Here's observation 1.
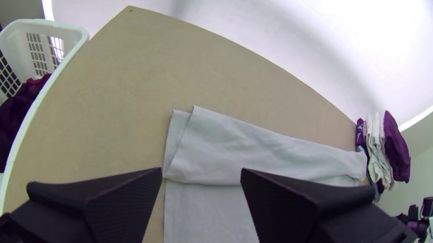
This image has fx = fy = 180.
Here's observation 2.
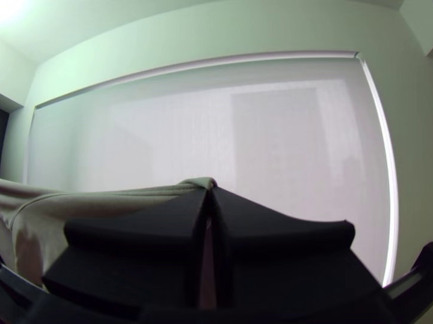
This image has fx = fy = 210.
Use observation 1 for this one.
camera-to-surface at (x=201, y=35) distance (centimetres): 40.6
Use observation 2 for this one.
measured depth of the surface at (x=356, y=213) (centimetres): 58.8
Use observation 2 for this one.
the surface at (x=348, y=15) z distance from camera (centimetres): 66.4
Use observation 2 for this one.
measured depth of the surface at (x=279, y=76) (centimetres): 68.5
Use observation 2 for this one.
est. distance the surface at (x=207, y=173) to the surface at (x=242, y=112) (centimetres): 23.7
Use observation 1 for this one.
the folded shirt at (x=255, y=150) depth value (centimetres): 31.7
